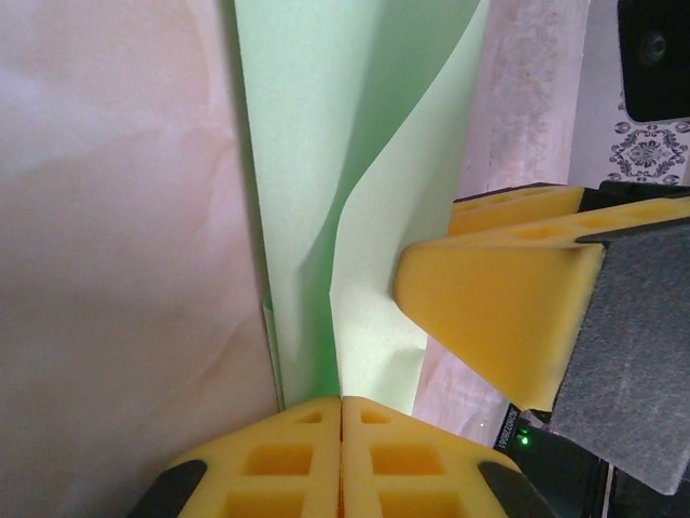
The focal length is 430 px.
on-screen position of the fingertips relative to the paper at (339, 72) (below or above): below
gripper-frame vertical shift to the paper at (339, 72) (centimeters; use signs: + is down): -6.9
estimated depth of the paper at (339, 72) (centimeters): 8.0
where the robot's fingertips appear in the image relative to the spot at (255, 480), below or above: above
